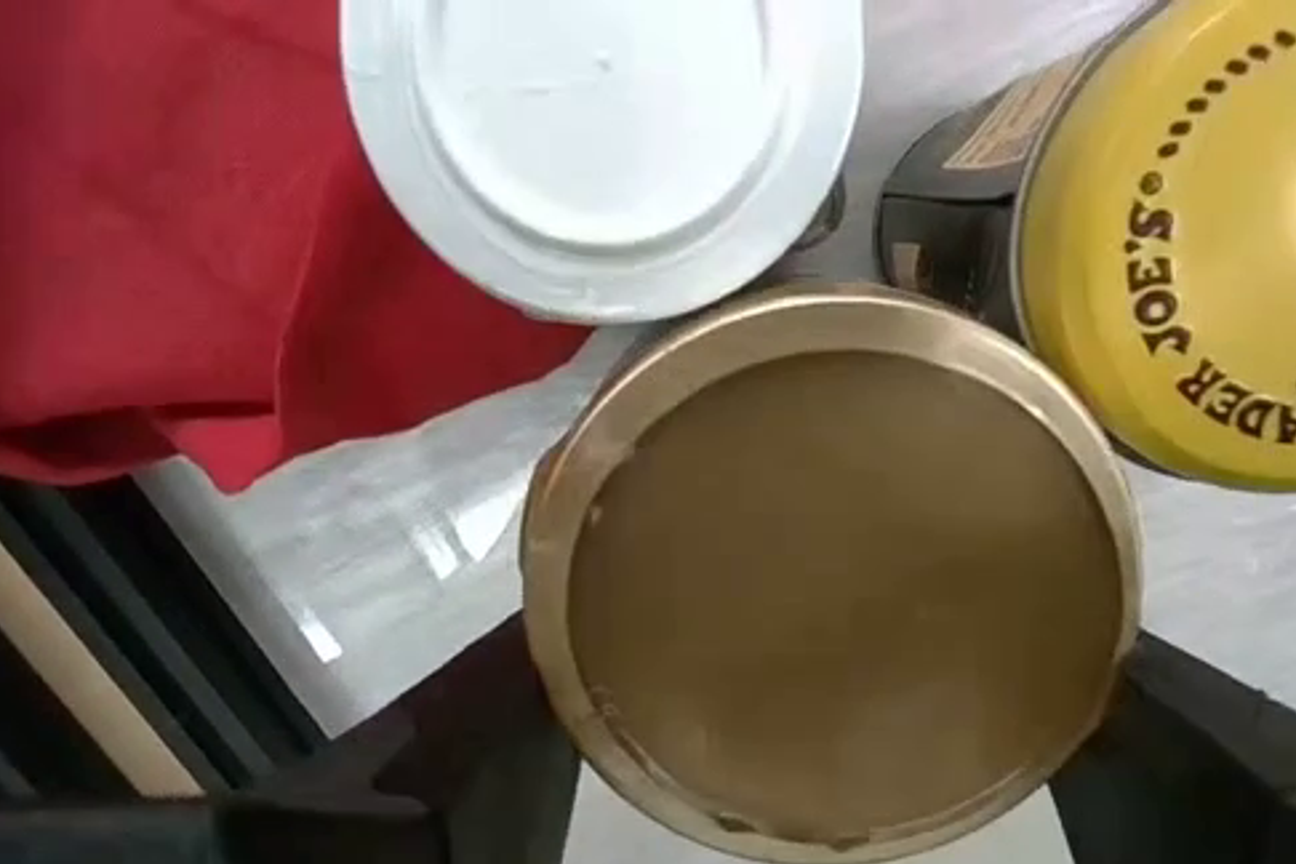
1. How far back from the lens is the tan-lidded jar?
Approx. 0.082m
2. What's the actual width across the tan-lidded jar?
Approx. 0.057m
